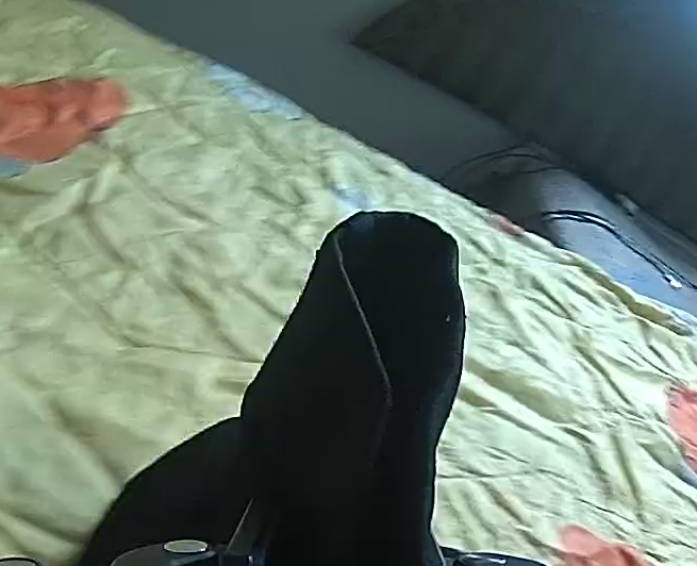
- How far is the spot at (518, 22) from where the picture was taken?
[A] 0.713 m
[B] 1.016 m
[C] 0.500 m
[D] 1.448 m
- [D] 1.448 m
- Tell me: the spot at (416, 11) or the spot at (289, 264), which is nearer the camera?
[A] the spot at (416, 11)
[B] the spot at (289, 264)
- [B] the spot at (289, 264)
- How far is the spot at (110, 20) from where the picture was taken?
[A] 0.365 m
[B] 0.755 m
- [B] 0.755 m
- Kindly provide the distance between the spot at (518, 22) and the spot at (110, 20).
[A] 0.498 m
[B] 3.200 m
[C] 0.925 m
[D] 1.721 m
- [C] 0.925 m
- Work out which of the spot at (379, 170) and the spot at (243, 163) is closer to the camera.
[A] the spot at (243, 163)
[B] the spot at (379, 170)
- [A] the spot at (243, 163)
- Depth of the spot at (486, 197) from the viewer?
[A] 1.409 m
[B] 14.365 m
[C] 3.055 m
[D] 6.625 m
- [A] 1.409 m
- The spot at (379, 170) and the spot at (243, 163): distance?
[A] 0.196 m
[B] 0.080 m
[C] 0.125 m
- [A] 0.196 m
